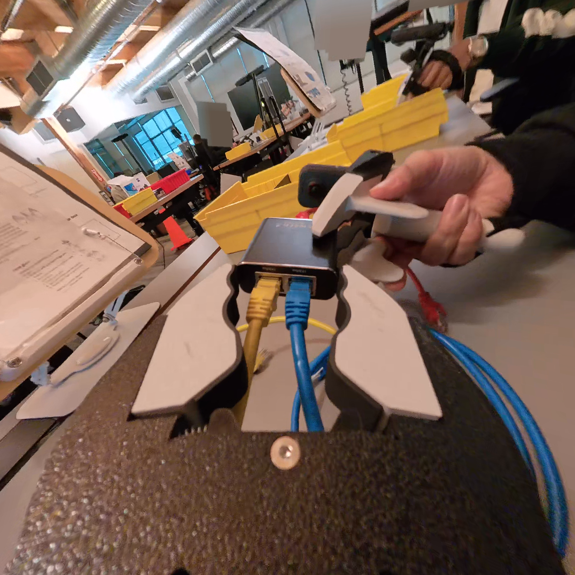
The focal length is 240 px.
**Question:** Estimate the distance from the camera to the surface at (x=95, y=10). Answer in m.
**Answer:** 3.03 meters

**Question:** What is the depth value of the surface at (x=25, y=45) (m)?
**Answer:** 3.98 meters

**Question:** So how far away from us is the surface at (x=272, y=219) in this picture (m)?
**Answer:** 0.15 meters

